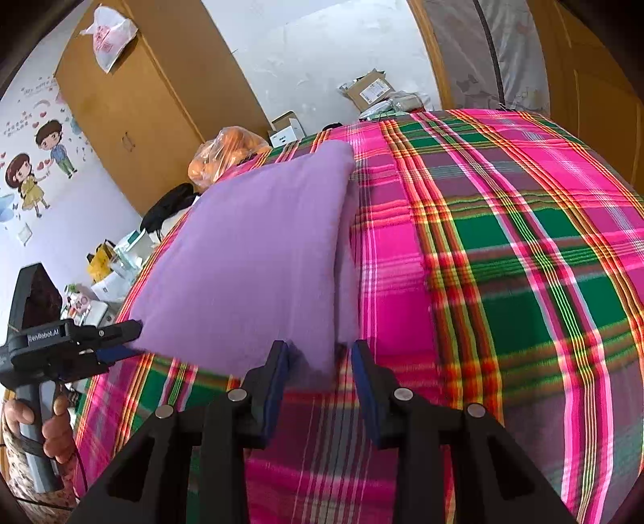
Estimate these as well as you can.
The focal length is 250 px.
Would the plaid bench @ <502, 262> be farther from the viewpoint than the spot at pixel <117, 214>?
No.
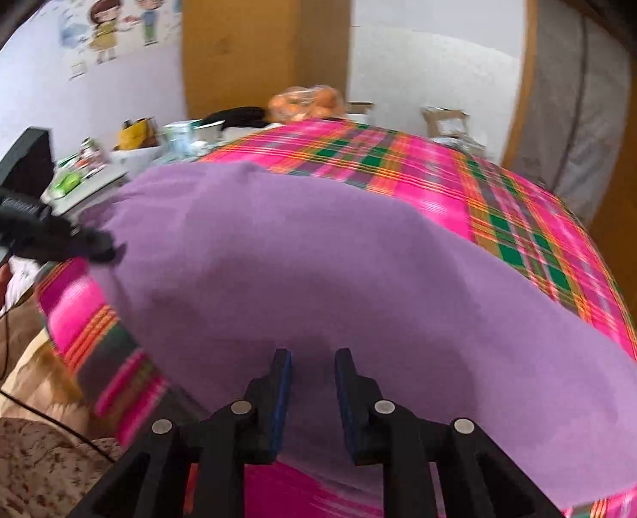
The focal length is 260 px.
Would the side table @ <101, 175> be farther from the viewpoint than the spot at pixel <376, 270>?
Yes.
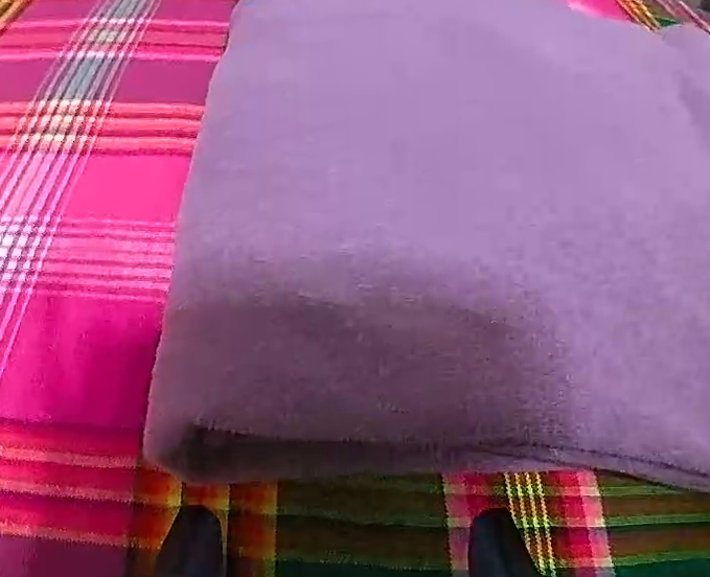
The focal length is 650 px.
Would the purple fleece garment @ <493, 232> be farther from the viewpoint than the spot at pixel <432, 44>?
No.
